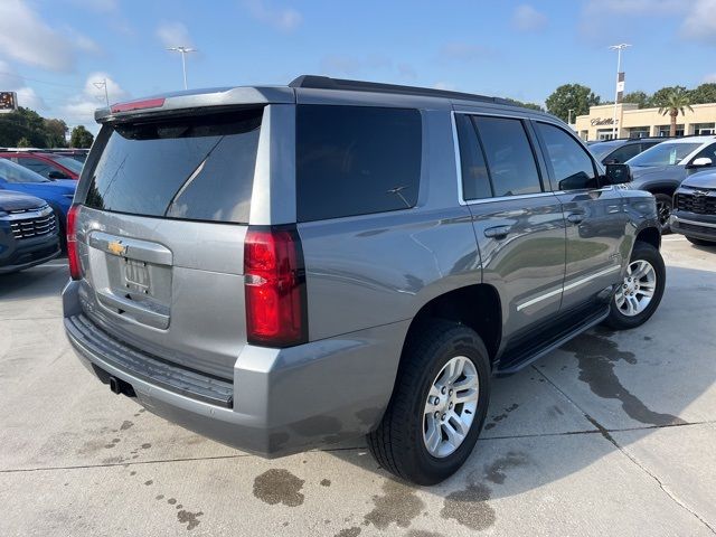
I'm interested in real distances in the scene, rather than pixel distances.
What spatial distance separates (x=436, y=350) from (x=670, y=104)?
70.1 metres

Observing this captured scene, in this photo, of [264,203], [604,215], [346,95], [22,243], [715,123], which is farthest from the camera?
[715,123]

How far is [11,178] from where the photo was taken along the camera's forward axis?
8992 mm

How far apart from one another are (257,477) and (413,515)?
85cm

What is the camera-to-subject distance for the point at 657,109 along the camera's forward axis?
6744 centimetres

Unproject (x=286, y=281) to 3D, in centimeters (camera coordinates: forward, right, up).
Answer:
(202, -26, -5)

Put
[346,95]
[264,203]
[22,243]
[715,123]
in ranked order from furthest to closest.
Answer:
[715,123]
[22,243]
[346,95]
[264,203]

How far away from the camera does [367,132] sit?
2447 millimetres

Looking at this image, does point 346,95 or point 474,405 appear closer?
point 346,95

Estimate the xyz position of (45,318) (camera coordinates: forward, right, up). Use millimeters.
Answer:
(5582, -3217, -512)

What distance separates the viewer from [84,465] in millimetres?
2984

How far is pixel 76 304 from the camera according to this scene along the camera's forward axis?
3.21 metres

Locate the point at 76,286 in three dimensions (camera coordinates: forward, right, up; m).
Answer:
(3.23, -1.67, -0.11)

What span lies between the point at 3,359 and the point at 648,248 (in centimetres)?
564

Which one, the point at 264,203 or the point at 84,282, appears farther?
the point at 84,282

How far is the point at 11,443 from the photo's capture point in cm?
322

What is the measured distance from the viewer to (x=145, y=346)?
2561mm

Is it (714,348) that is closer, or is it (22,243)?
(714,348)

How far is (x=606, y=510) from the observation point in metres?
2.57

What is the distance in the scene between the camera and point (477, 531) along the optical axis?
96.3 inches

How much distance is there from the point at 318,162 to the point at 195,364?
1001mm

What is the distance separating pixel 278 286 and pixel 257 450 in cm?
68

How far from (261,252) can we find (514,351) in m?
2.05
